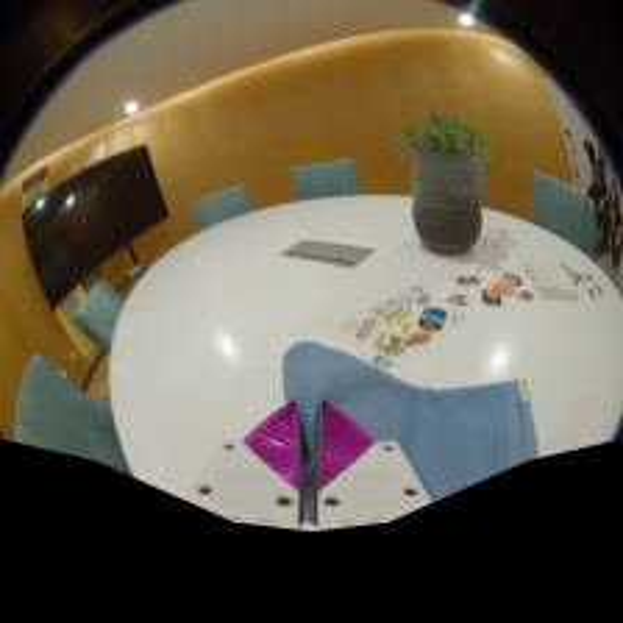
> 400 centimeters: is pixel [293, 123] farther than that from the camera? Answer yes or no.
no
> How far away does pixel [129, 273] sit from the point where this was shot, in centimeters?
~213.4 centimeters
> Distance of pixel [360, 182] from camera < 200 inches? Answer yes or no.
yes
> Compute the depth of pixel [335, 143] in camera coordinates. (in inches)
~94.8 inches
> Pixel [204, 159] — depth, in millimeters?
~2607 millimeters
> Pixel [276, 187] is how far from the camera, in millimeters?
~2919 millimeters
